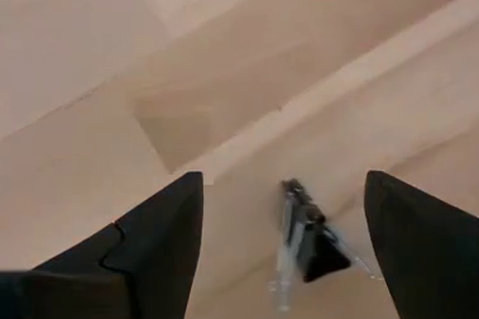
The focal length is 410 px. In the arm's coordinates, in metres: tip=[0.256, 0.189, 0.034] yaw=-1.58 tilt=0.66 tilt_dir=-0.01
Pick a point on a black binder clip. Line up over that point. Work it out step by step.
Black binder clip: at (307, 246)
Going straight down, the gripper lands at: (265, 211)
Gap right in the picture ≈ 0.015 m
Gap up in the picture ≈ -0.012 m
Picture right, in the arm's axes = (cos(yaw), sin(yaw)) = (cos(-1.58), sin(-1.58)) = (-0.009, -1.000)
Picture up, in the arm's axes = (-sin(yaw), cos(yaw)) = (1.000, -0.009)
Move = gap right × picture right + gap up × picture up = 0.015 × (-0.009, -1.000) + (-0.012) × (1.000, -0.009) = (-0.012, -0.015) m
Goal = tip + move = (0.256, 0.189) + (-0.012, -0.015) = (0.244, 0.174) m
Length of the move = √((-0.012)² + (-0.015)²) = 0.019 m
Lined up before the move (within 0.02 m)? 0.019 < 0.02, so yes
